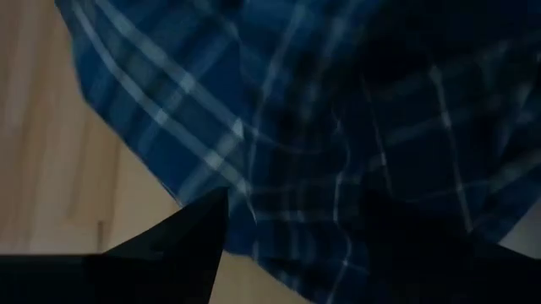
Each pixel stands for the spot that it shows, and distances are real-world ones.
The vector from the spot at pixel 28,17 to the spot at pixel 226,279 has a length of 0.266 metres.
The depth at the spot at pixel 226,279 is 0.148 metres.
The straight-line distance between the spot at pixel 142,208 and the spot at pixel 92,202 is 0.040 metres.
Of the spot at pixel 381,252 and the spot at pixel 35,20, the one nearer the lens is the spot at pixel 381,252.
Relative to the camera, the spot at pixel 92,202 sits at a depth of 0.181 metres.
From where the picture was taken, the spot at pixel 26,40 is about 0.221 metres away.
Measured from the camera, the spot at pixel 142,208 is 0.170 metres away.
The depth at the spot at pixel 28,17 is 0.225 metres.
